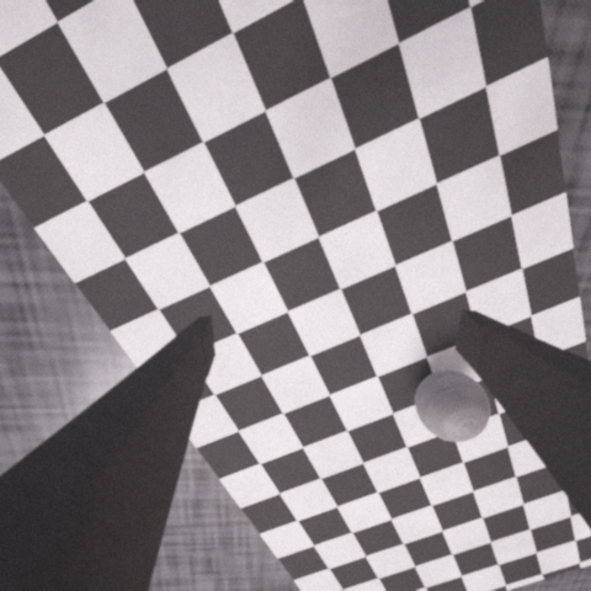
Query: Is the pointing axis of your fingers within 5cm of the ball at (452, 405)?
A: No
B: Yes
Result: A
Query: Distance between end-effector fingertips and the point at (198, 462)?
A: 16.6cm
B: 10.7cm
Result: A
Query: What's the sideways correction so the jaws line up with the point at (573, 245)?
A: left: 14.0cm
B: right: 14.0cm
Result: B
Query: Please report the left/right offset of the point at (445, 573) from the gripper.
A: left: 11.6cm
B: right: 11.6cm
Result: B
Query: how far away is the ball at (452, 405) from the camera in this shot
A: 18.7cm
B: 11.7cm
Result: A
